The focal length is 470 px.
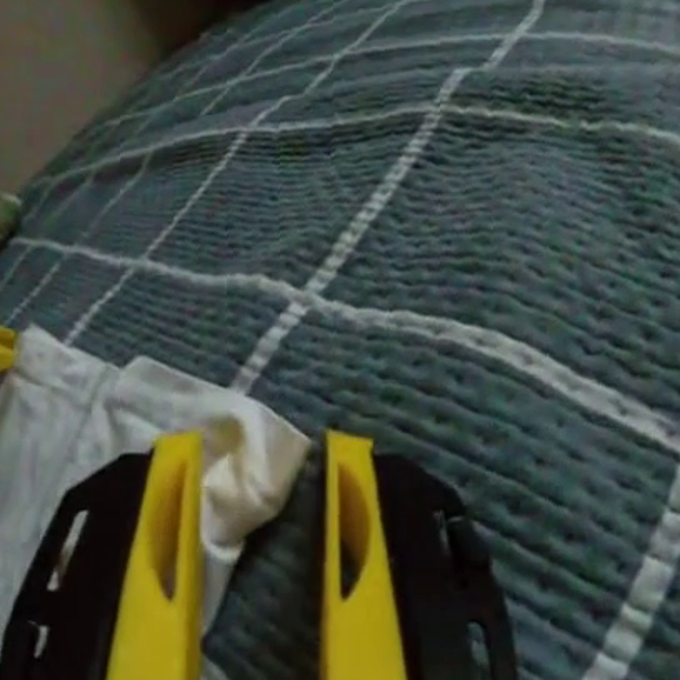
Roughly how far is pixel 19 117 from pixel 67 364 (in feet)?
4.621

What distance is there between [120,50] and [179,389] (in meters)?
1.683

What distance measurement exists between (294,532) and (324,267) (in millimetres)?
168

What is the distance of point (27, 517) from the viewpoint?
0.865 ft

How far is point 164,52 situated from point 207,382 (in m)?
1.741

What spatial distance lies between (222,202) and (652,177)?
34.1cm

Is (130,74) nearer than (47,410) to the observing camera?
No

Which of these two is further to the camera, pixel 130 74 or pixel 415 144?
pixel 130 74

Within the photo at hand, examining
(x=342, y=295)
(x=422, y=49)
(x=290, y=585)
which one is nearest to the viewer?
(x=290, y=585)

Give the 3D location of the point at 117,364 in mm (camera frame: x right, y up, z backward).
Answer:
(-167, -13, -328)

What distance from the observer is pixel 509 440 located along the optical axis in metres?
0.183

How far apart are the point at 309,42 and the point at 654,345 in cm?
73.4

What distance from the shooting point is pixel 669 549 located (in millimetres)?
134

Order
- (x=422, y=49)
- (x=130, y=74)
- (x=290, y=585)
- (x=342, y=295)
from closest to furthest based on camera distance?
(x=290, y=585), (x=342, y=295), (x=422, y=49), (x=130, y=74)

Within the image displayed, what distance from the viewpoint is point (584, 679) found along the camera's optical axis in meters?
0.117

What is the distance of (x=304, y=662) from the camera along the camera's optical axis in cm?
15.0

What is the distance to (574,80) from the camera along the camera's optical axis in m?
0.336

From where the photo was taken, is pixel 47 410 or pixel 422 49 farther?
pixel 422 49

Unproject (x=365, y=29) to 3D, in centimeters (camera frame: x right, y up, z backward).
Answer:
(4.8, 46.2, -63.2)

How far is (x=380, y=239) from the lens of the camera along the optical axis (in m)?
0.292

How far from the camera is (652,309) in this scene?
0.198 meters

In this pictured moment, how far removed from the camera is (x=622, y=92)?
30.9cm

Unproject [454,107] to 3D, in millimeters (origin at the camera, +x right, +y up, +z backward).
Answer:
(95, 192, -366)
